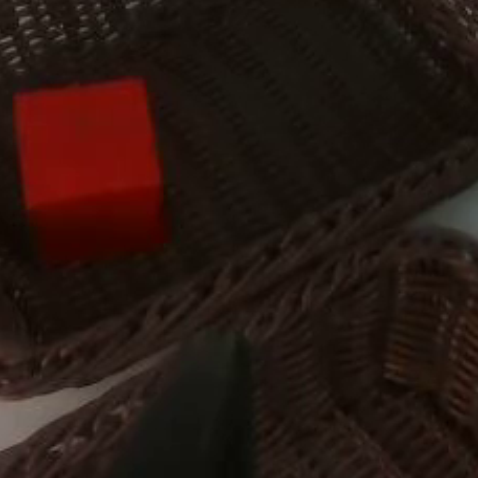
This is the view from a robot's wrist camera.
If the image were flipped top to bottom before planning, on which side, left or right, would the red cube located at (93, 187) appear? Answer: left
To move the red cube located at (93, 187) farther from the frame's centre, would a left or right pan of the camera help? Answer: right
